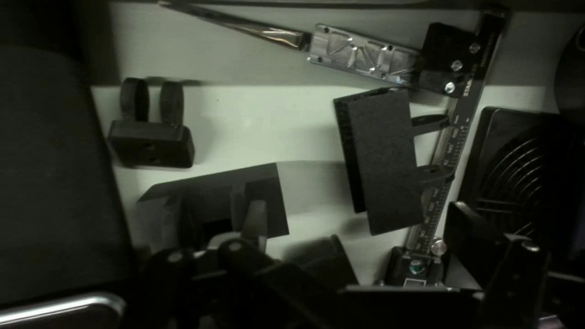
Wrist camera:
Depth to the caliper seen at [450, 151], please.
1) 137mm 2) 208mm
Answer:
2
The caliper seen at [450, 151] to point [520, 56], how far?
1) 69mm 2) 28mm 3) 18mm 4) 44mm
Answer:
1
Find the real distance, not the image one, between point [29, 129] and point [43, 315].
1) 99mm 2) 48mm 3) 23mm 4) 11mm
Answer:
1
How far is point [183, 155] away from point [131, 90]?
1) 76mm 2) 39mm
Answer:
2
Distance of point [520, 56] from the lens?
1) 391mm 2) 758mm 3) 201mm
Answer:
3
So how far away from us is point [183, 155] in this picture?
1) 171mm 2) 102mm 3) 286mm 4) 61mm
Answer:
1
